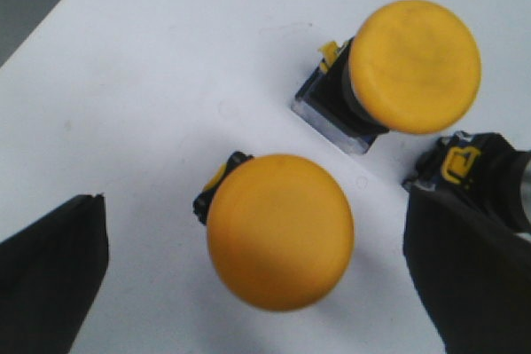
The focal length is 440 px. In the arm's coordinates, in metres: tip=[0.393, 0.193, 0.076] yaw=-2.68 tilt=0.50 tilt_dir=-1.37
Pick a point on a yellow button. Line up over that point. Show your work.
Yellow button: pixel (279, 225)
Going straight down, the gripper lands at: (254, 247)
Gap right in the picture ≈ 0.004 m
Gap up in the picture ≈ 0.007 m
Picture right, in the arm's axes = (cos(yaw), sin(yaw)) = (cos(-2.68), sin(-2.68)) = (-0.895, -0.445)
Picture up, in the arm's axes = (-sin(yaw), cos(yaw)) = (0.445, -0.895)
Move = gap right * picture right + gap up * picture up = 0.004 * (-0.895, -0.445) + 0.007 * (0.445, -0.895) = (0.000, -0.008) m
New position = tip + move = (0.393, 0.193) + (0.000, -0.008) = (0.393, 0.185) m
Distance to move = sqrt(0.000^2 + (-0.008)^2) = 0.008 m
Already lined up (within 0.02 m)? 0.008 < 0.02, so yes
